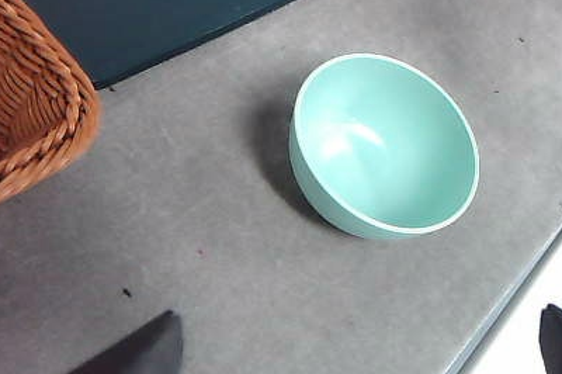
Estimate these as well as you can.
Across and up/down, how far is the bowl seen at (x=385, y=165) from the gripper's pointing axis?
1.4 centimeters right / 7.6 centimeters down.
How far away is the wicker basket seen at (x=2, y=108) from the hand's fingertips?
27.3 centimeters.
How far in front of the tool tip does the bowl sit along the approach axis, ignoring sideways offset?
30.4 centimeters.
